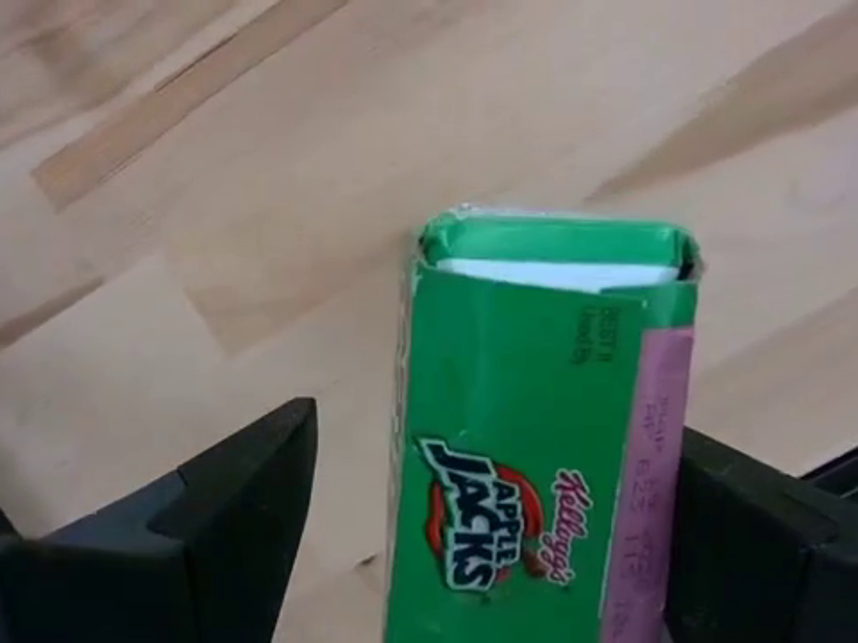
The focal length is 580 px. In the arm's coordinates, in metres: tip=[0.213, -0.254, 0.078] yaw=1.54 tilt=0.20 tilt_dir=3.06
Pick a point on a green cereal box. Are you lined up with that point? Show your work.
Green cereal box: at (551, 297)
Going straight down, the gripper lands at: (468, 427)
Offset right in the image ≈ 0.006 m
Offset up in the image ≈ 0.028 m
Image right, in the arm's axes = (cos(yaw), sin(yaw)) = (cos(1.54), sin(1.54)) = (0.031, 1.000)
Image up, in the arm's axes = (-sin(yaw), cos(yaw)) = (-1.000, 0.031)
Move = offset right × image right + offset up × image up = 0.006 × (0.031, 1.000) + 0.028 × (-1.000, 0.031) = (-0.028, 0.007) m
New position = tip + move = (0.213, -0.254) + (-0.028, 0.007) = (0.185, -0.247) m
Length of the move = √((-0.028)² + 0.007²) = 0.029 m
Lined up (within 0.02 m)? 0.029 ≥ 0.02, so no
